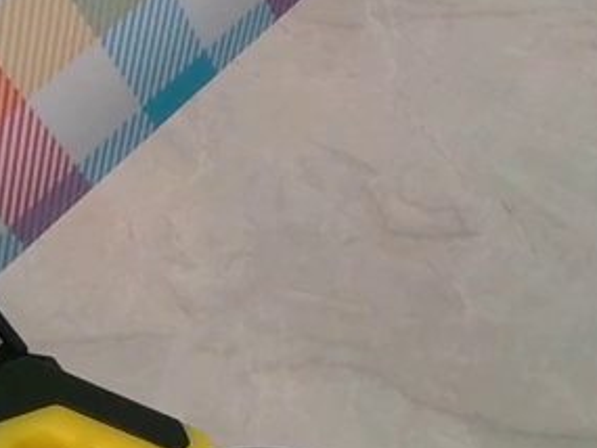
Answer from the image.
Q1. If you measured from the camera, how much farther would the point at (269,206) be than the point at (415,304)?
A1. The depth gap between the point at (415,304) and the farther point at (269,206) is 103mm.

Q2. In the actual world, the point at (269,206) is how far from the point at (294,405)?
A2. The point at (294,405) lies at a distance from the point at (269,206) of about 175mm.

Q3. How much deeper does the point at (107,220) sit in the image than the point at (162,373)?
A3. How much farther the point at (107,220) is than the point at (162,373) from the camera: 127mm.

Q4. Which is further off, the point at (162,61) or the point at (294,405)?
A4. Checking the point at (162,61) against the point at (294,405), the farther from the camera turns out to be the point at (162,61).

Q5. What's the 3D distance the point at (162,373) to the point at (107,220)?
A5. Straight-line distance, the point at (162,373) to the point at (107,220): 179mm.

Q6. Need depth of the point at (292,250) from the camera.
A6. The estimated depth of the point at (292,250) from the camera is 590mm.

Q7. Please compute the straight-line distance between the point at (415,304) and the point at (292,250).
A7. A straight line from the point at (415,304) to the point at (292,250) would be 107mm long.

